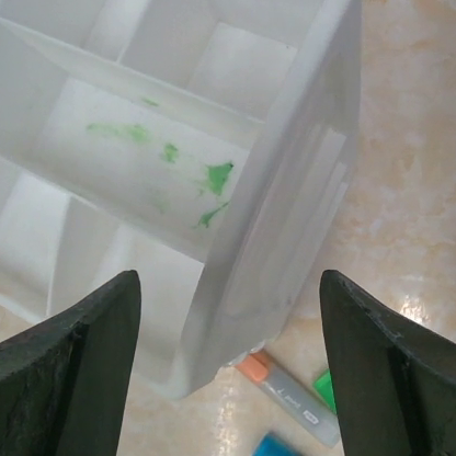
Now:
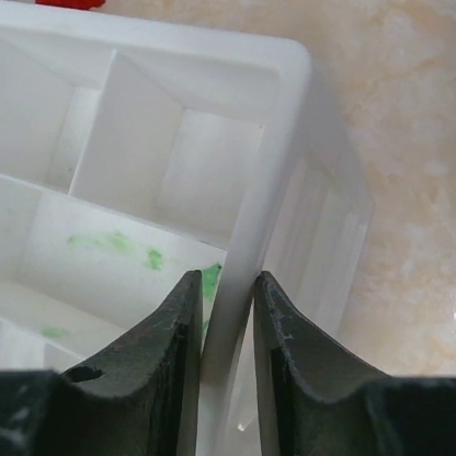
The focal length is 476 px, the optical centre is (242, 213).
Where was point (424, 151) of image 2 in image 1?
[406, 123]
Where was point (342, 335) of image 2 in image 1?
[306, 281]
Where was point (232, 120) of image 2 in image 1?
[260, 30]
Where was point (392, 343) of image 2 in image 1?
hidden
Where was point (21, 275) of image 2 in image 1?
[34, 148]
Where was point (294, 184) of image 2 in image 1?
[323, 71]
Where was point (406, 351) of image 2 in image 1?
hidden
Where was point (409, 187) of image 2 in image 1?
[388, 154]
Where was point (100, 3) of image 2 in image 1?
out of view
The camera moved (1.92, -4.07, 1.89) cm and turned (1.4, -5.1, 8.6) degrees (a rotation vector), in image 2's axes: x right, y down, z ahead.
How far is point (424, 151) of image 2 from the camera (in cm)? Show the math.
In image 1: (406, 123)
Lens distortion: small
Corrected for the turn = (406, 123) rotated by (-1.4, 5.1, -8.6) degrees = (439, 105)
Shift in y = 105 − 151 = -46 px
Pixels from centre = 105 − 213 = -108 px
Depth = (focal length × move down − pixels from centre × move ahead) ÷ shift = (476 × (-4.07) − (-108) × 1.89) ÷ (-46) = (-1937.32 − (-204.12)) ÷ (-46) = -1733.2 ÷ (-46) = 37.7 cm
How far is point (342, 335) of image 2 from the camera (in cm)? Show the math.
In image 1: (306, 281)
Lens distortion: small
Corrected for the turn = (306, 281) rotated by (-1.4, 5.1, -8.6) degrees = (361, 280)
Shift in y = 280 − 335 = -55 px
Pixels from centre = 280 − 213 = 67 px
Depth = (focal length × move down − pixels from centre × move ahead) ÷ shift = (476 × (-4.07) − 67 × 1.89) ÷ (-55) = (-1937.32 − 126.63) ÷ (-55) = -2063.95 ÷ (-55) = 37.5 cm
